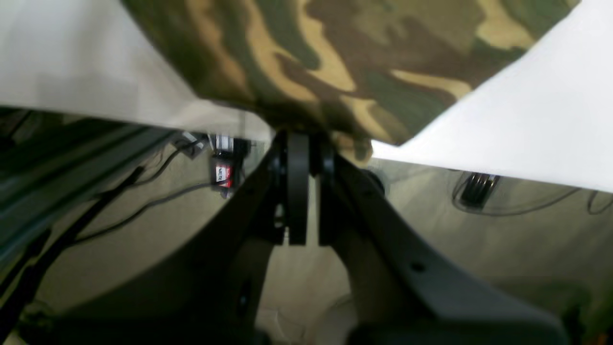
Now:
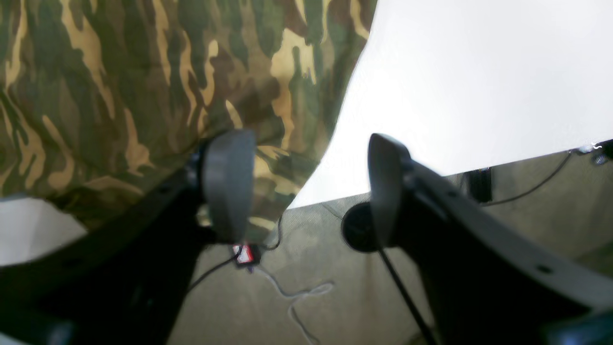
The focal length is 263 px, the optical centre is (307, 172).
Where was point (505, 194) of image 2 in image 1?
[492, 208]
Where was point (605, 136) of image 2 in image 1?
out of view
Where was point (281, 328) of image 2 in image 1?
hidden
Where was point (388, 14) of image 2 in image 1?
out of view
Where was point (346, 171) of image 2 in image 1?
[479, 138]
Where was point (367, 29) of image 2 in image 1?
out of view
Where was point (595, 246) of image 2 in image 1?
[542, 277]
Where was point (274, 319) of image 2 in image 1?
hidden
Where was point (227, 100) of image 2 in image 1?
out of view
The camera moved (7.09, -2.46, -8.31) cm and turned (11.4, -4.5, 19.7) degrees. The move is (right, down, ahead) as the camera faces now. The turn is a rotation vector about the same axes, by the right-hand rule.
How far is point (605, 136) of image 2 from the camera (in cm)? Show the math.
Match in image 1: out of view, so can't triangulate
Depth ≈ 24.3 cm
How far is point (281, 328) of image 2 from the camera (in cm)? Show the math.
Match in image 1: hidden, so can't triangulate
Depth ≈ 113.5 cm
